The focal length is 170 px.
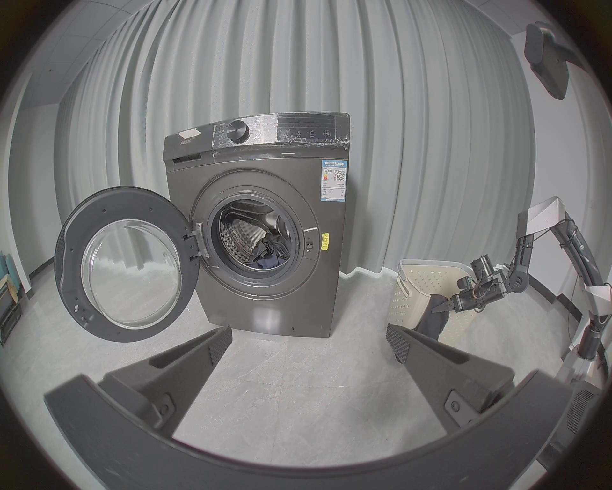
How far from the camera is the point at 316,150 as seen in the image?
1.281 feet

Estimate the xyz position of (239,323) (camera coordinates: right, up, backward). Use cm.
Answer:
(-30.6, -36.6, -68.3)

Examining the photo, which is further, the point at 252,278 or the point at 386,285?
the point at 386,285

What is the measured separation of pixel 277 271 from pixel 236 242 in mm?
276

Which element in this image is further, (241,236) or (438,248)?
(438,248)

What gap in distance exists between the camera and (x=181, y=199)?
0.470 m

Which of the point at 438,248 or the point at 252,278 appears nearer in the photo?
the point at 252,278

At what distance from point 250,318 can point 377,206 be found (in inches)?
38.57

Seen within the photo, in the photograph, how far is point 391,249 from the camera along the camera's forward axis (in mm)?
1139

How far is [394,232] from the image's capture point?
1.088 meters

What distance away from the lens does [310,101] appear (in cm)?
75.5

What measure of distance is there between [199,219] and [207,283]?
0.260m

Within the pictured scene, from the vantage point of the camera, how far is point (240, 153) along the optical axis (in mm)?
400

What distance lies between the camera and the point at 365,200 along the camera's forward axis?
1007 mm

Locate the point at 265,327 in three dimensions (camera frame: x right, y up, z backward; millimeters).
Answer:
(-179, -369, -675)

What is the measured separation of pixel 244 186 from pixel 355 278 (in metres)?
0.958

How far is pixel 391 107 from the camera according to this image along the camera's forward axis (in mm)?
733

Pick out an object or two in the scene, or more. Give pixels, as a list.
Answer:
- plain pale wall (28, 185)
